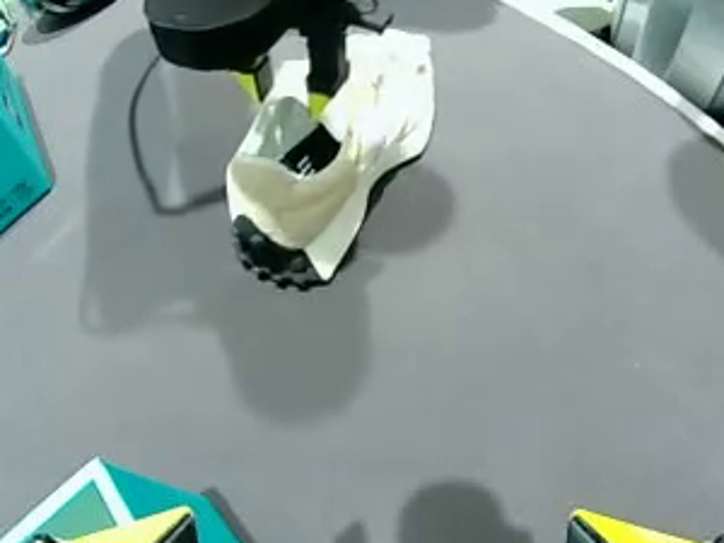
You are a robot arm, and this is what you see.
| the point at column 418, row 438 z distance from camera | 13.2 inches. |
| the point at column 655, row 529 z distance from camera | 11.1 inches. |
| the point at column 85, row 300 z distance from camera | 16.7 inches. |
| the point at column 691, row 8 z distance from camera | 24.0 inches. |
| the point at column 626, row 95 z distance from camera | 20.0 inches. |
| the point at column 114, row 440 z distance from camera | 13.9 inches. |
